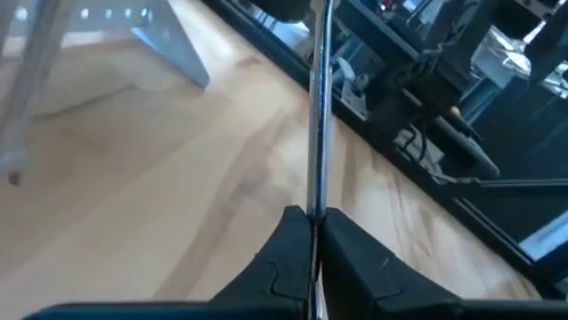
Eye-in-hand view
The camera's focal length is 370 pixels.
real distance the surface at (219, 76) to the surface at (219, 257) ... 23.2 cm
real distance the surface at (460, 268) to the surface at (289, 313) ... 45.8 cm
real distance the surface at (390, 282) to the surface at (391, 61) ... 95.0 cm
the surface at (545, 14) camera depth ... 32.9 cm
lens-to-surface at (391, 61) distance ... 93.8 cm
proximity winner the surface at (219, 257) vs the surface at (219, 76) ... the surface at (219, 257)
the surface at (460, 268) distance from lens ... 43.0 cm
